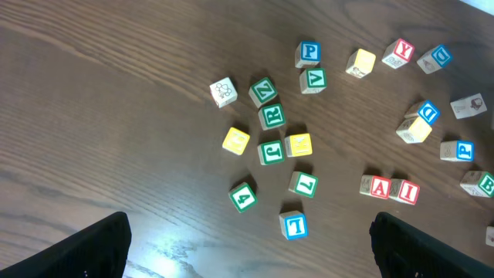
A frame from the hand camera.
Looking down the gripper's axis, the fingertips are behind the yellow cube located at column 237, row 138 by 24 cm.
Looking down the gripper's axis, the fingertips are behind the block located at column 359, row 66 by 33 cm.
Seen from the wrist camera, the block located at column 359, row 66 is offset from the fingertips by 17 cm right.
Relative to the gripper, the yellow cube located at column 237, row 138 is on the left.
